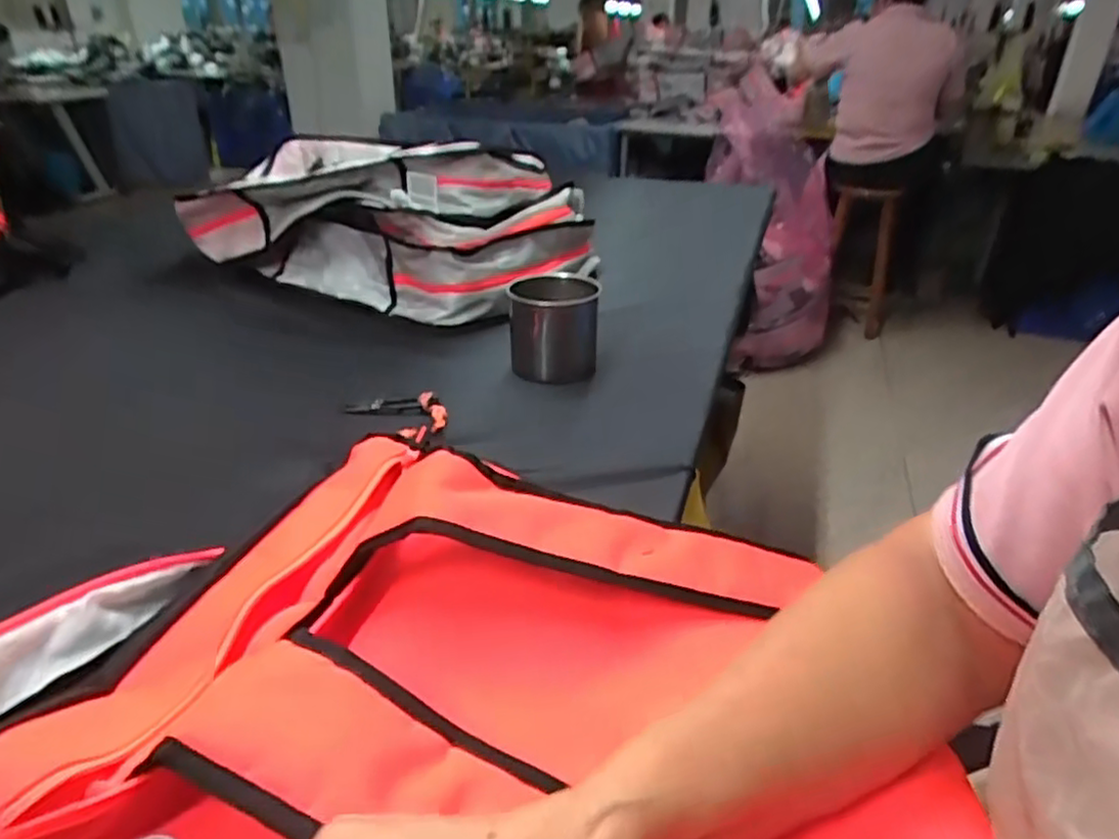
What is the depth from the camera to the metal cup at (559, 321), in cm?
77.9
